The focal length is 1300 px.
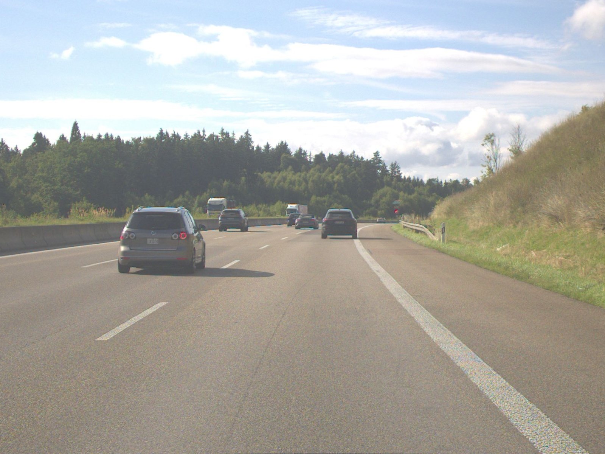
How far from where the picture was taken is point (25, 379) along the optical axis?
37.5 ft

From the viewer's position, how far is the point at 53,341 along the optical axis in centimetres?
1488

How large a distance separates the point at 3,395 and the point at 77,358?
257 cm

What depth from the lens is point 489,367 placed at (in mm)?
12630

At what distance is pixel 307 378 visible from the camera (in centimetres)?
1152

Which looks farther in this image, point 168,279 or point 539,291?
point 168,279

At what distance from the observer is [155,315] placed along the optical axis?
18406 millimetres

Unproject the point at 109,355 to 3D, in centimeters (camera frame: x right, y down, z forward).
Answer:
(-200, 132, 1345)

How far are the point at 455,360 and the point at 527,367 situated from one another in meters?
0.85

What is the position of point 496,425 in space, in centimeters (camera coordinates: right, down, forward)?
(138, 141, 923)

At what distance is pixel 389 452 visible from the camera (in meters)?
8.22

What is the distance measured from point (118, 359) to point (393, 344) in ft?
10.7

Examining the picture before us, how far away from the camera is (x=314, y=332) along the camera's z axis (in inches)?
629

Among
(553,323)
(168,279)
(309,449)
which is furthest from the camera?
(168,279)

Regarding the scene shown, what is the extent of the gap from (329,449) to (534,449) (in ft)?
4.28

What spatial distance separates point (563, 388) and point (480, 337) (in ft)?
14.6

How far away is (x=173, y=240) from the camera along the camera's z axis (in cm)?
2814

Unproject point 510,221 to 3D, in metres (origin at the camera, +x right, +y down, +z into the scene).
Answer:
(10.12, -0.29, 62.99)

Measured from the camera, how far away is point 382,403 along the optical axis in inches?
405

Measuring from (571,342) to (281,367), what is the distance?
409cm

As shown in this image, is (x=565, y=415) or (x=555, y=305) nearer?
(x=565, y=415)

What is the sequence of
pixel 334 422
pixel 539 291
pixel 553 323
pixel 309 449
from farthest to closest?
pixel 539 291, pixel 553 323, pixel 334 422, pixel 309 449

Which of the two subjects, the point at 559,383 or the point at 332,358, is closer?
the point at 559,383
